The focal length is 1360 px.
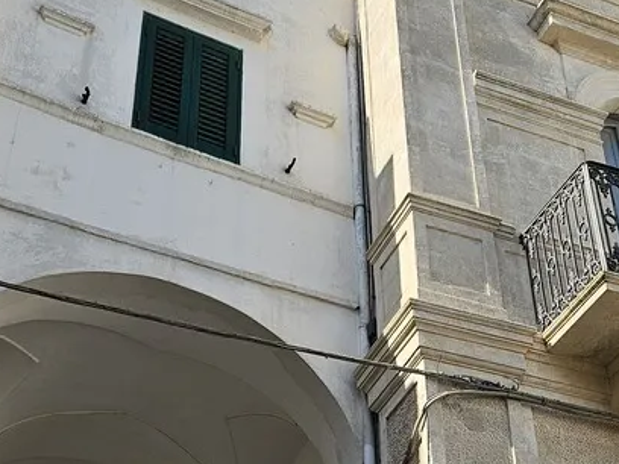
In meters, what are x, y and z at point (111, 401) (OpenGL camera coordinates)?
(-1.61, -1.38, -11.46)

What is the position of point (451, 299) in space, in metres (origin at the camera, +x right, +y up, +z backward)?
(1.04, -0.49, -9.93)

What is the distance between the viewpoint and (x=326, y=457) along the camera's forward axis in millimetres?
10404

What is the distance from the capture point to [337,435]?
10211mm

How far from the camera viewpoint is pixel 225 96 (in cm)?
1143

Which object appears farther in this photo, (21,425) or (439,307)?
(21,425)

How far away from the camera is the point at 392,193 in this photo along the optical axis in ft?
35.5

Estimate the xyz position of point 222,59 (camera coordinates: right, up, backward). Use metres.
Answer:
(-0.75, 1.48, -11.69)

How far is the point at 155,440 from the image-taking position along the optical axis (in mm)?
11954

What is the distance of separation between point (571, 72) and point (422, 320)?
393 cm

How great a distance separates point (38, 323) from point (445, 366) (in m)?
3.05

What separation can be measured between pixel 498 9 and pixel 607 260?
392cm

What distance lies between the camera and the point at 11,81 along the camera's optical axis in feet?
33.9

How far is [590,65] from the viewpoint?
12.7m

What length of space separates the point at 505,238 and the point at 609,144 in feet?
8.36

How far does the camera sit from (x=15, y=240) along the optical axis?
9.56 m

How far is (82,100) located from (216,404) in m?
2.72

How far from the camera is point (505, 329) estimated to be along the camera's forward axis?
9.85 metres

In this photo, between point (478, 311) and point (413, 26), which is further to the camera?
point (413, 26)

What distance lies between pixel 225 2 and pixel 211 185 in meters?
2.17
